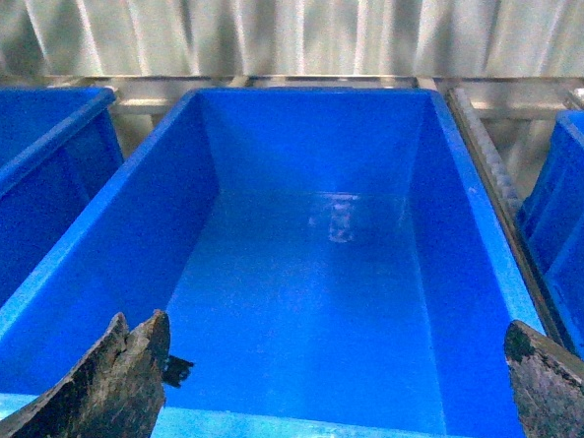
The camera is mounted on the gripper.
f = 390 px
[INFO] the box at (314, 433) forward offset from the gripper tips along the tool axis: 4.3 cm
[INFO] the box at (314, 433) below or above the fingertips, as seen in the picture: below
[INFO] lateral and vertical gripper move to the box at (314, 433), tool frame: 0.4 cm to the left; 10.9 cm down
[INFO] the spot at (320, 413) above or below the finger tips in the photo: below
